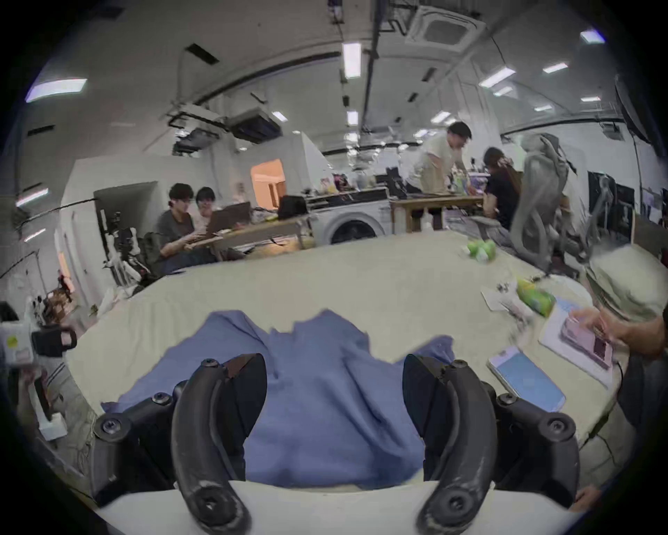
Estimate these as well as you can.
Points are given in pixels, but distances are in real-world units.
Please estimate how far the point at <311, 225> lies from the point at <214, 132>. 6.03 m
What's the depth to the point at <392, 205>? 1.34 m
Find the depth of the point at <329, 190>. 1.48 m
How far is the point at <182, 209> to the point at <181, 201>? 0.07 m
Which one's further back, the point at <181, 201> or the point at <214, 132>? The point at <214, 132>
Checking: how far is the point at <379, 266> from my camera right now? 0.70 m
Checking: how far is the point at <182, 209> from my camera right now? 1.31 m
